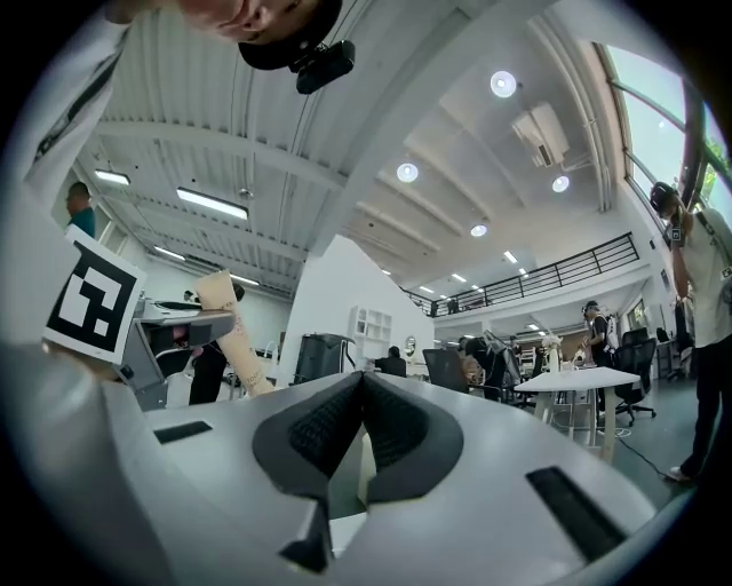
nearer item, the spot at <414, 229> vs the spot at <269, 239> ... The spot at <269, 239>.
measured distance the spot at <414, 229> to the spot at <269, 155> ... 6.23 m.
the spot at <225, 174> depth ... 1.64 m.
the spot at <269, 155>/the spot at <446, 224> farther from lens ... The spot at <446, 224>.
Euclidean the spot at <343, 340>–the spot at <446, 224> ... 6.11 m.
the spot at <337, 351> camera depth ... 2.23 m.
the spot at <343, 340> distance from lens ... 2.34 m.
